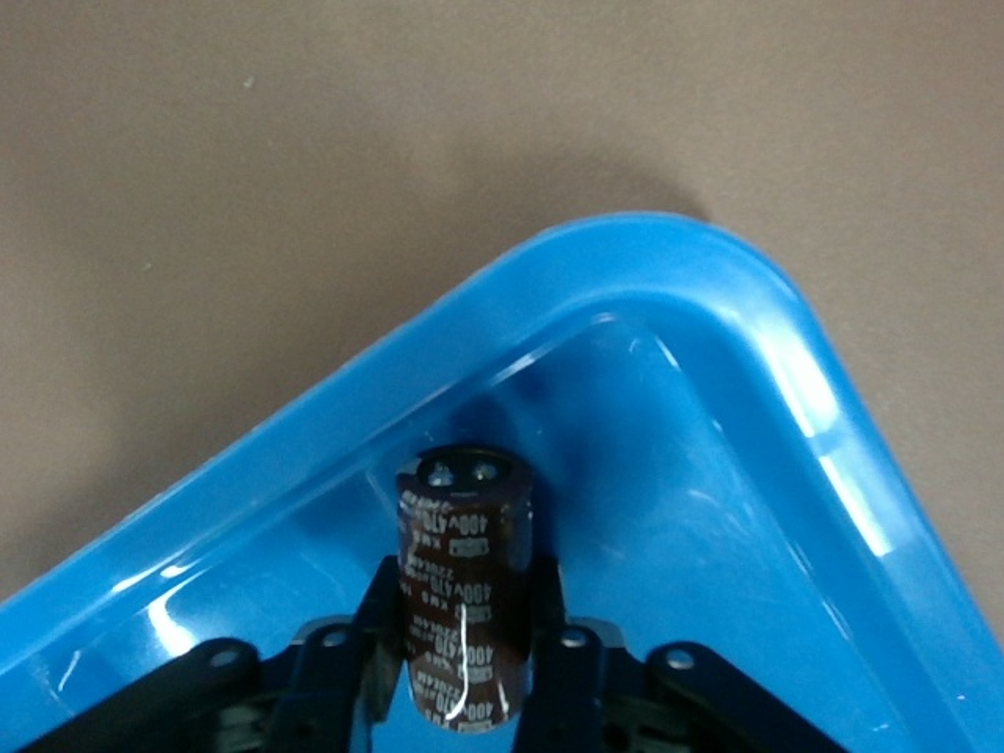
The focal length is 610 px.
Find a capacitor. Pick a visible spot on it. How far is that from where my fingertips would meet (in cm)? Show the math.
Where the fingertips would meet: pixel (468, 613), depth ≈ 16.4 cm
Capacitor: pixel (461, 598), depth ≈ 12.6 cm
Forward = object depth − fingertip depth = 12.6 − 16.4 = -3.8 cm
Right of the fingertips ≈ 0.1 cm
Down from the fingertips ≈ -1.7 cm
Straight-line distance = √(forward² + right² + down²) = √((-3.8)² + 0.1² + (-1.7)²) = 4.2 cm
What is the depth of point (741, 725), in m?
0.092
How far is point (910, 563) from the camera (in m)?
0.114
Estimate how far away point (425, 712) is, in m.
0.140
